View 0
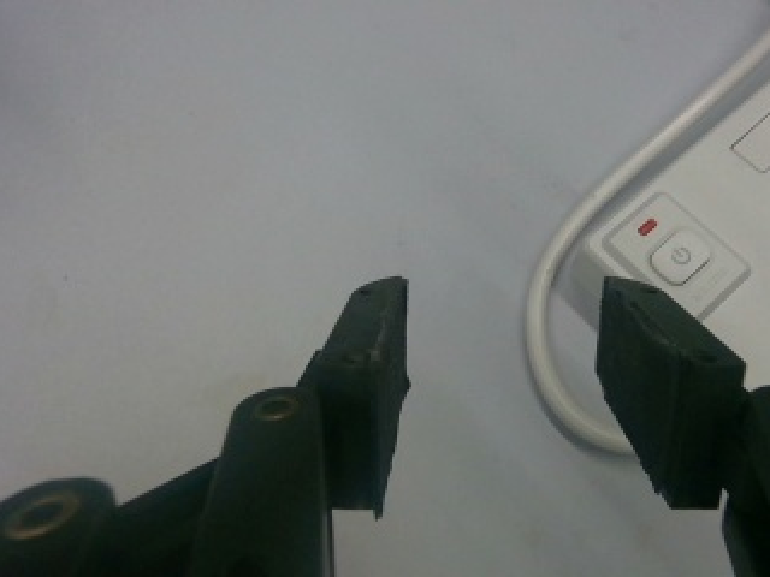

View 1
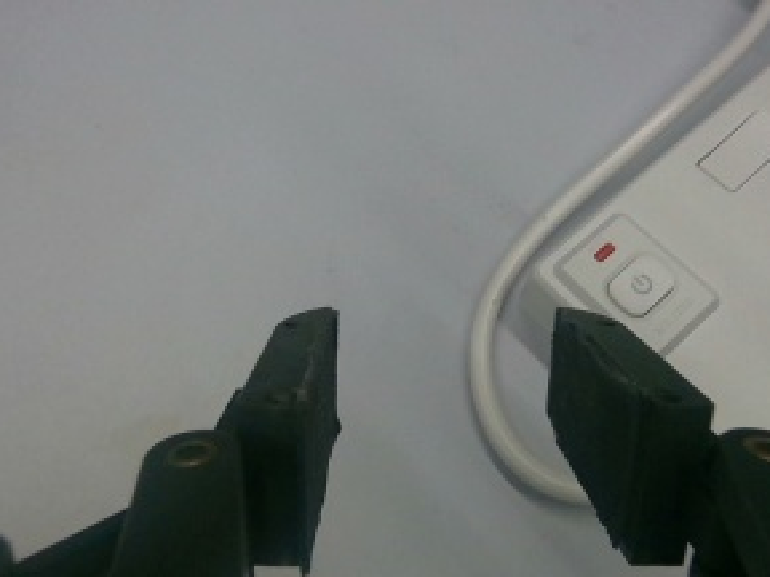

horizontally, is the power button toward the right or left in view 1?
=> Right
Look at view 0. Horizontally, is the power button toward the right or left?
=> Right
